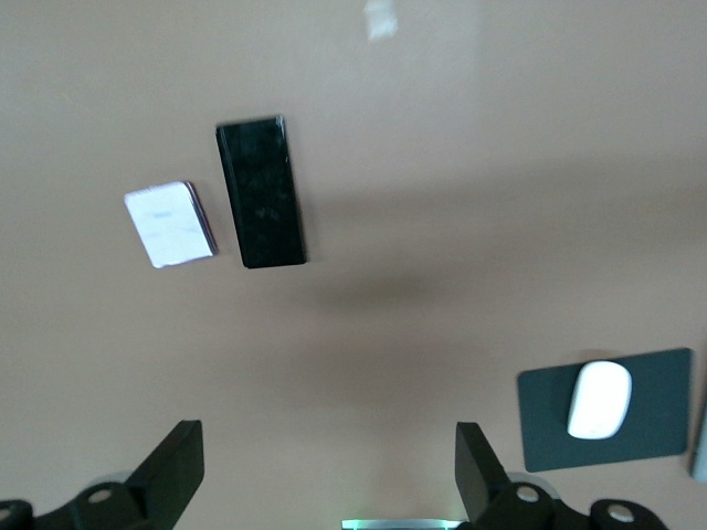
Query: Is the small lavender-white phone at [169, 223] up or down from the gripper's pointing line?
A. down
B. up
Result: B.
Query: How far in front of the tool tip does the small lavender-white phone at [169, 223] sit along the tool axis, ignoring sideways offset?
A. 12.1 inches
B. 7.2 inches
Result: A.
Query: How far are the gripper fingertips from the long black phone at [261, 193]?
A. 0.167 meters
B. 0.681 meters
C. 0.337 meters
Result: C.
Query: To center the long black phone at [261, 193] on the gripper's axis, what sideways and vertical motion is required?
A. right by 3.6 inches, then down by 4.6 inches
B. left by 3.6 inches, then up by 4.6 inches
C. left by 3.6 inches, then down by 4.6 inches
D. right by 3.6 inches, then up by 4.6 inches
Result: B.
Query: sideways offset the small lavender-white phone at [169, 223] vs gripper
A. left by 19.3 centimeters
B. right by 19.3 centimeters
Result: A.
